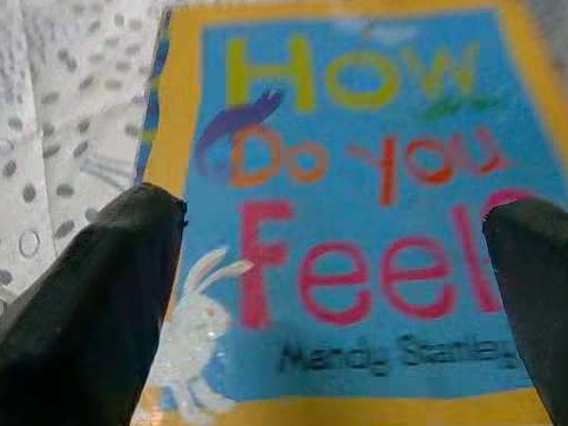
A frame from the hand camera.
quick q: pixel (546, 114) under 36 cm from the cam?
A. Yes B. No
A
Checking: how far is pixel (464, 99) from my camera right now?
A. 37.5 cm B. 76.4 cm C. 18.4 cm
C
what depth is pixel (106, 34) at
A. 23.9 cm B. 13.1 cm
A
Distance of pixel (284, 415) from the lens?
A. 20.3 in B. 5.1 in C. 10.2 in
B
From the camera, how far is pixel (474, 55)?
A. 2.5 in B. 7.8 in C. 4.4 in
B
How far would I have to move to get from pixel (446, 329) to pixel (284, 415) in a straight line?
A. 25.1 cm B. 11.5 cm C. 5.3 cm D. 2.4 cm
C
